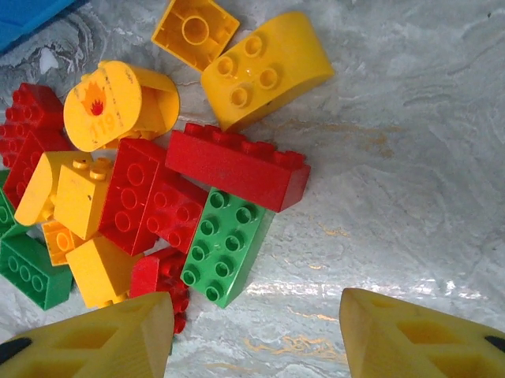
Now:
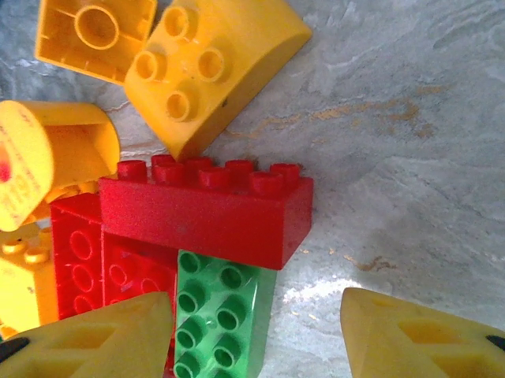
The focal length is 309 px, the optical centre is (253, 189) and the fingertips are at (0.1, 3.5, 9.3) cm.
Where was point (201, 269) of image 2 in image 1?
[223, 206]
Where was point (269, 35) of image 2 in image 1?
[309, 70]
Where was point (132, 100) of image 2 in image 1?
[203, 83]
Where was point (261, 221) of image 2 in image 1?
[275, 180]
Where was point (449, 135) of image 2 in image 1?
[400, 159]
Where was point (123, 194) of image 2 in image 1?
[187, 144]
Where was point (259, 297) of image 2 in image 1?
[257, 234]
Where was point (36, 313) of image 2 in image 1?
[88, 215]
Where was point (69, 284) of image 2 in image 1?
[116, 201]
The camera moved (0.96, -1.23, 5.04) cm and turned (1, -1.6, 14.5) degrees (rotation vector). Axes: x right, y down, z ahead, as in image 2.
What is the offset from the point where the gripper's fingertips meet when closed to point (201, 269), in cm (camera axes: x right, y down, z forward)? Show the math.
Same point in image 1: (223, 206)
Lens distortion: small
Without the rotation = (223, 206) rotated by (-1, 1.6, -14.5) degrees = (237, 217)
Parallax in y = 217 - 269 = -52 px
Pixels from centre = 217 - 189 = 28 px
Depth = (focal length * move down - pixels from centre * move ahead) / parallax = (309 * (-1.23) - 28 * 5.04) / (-52) = (-380.07 - 141.12) / (-52) = -521.19 / (-52) = 10.0 cm
Right of the camera = (x - centre x) * depth / focal length = (201 - 253) * 10.0 / 309 = -1.7 cm
Down from the camera = (y - centre y) * depth / focal length = (269 - 189) * 10.0 / 309 = 2.6 cm
Offset = (right, down, depth) - fingertips = (-1.7, 2.6, 10.0) - (0.1, 3.5, 9.3) = (-1.8, -0.9, 0.7) cm
Between the fingers? maybe
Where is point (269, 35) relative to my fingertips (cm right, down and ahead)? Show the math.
Same point in image 1: (309, 70)
Lens distortion: small
Without the rotation = (309, 70) rotated by (-1, 1.6, -14.5) degrees = (287, 64)
Parallax in y = 64 - 35 = 29 px
Pixels from centre = 64 - 189 = -125 px
Depth = (focal length * move down - pixels from centre * move ahead) / parallax = (309 * (-1.23) - (-125) * 5.04) / 29 = (-380.07 - (-630)) / 29 = 249.93 / 29 = 8.6 cm
Right of the camera = (x - centre x) * depth / focal length = (269 - 253) * 8.6 / 309 = 0.4 cm
Down from the camera = (y - centre y) * depth / focal length = (35 - 189) * 8.6 / 309 = -4.3 cm
Offset = (right, down, depth) - fingertips = (0.4, -4.3, 8.6) - (0.1, 3.5, 9.3) = (0.3, -7.8, -0.7) cm
Between the fingers? no
